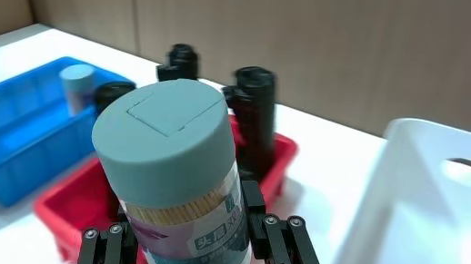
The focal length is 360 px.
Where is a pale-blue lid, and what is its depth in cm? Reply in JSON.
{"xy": [163, 139], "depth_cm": 10.8}
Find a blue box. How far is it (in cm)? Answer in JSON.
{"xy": [12, 134], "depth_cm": 54.8}
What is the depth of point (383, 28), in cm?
48.0
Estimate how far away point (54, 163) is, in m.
0.456
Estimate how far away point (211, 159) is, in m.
0.108
